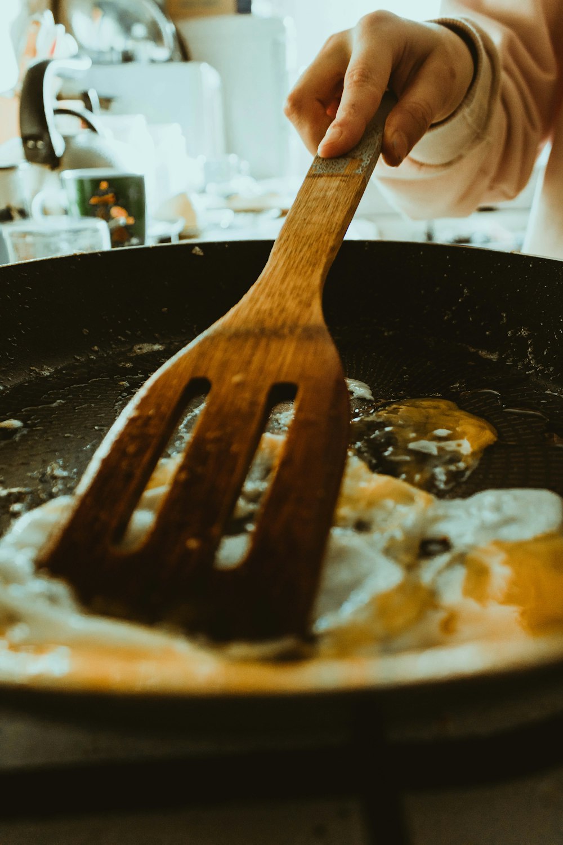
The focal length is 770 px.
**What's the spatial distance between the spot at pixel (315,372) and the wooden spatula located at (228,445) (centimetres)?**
6.2

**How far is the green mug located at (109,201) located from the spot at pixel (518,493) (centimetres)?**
57.1

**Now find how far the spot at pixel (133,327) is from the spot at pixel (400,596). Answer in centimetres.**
35.7

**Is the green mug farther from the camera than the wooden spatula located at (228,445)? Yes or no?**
Yes.

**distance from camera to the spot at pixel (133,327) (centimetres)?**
61.5

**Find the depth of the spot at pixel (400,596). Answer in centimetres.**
34.2

